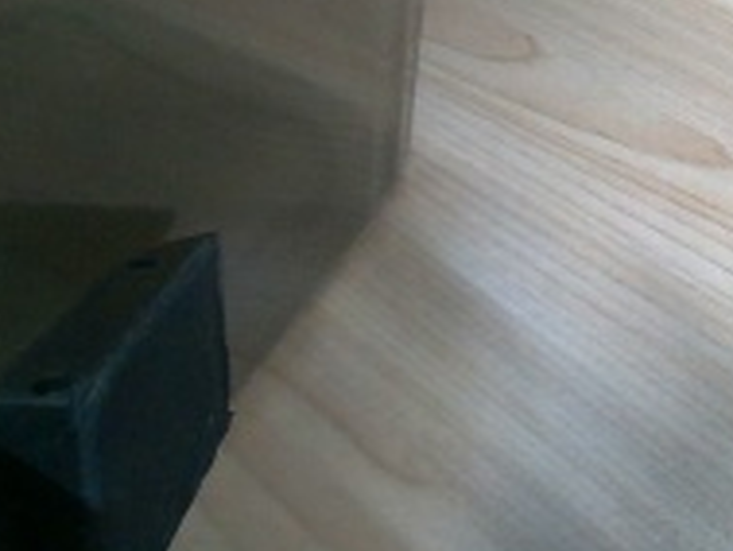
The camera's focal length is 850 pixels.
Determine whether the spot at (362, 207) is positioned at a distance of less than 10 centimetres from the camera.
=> No.
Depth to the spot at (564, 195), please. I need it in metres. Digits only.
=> 0.17
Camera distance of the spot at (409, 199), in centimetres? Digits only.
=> 17
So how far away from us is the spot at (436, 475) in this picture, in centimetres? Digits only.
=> 14
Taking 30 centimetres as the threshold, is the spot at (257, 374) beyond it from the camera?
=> No.
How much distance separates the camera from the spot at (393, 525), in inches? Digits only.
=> 5
